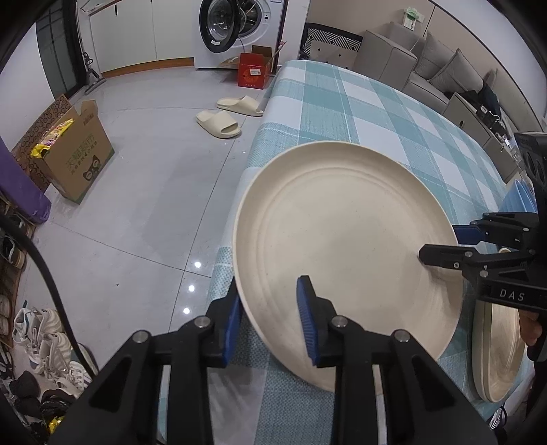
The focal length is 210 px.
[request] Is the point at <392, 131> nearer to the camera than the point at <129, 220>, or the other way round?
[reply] The closer one is the point at <392, 131>.
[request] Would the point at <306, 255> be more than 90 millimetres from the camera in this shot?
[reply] Yes.
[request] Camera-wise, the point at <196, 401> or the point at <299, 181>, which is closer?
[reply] the point at <196, 401>
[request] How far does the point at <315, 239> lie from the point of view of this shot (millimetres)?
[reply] It's 147 millimetres away.
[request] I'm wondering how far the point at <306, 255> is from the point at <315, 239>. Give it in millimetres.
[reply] Close to 14 millimetres.
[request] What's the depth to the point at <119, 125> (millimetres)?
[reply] Close to 843 millimetres.
